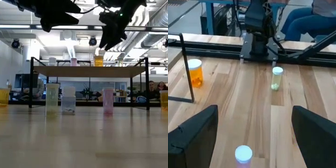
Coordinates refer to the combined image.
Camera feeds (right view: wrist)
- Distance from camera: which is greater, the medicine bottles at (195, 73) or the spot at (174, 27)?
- The spot at (174, 27)
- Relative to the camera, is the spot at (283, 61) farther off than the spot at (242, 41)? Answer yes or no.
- No
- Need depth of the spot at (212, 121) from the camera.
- 0.087 m
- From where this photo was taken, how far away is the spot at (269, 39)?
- 0.635 m
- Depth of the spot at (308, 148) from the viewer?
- 0.089 m
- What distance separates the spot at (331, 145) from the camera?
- 0.071 m
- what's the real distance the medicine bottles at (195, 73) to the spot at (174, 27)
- 2.808 m
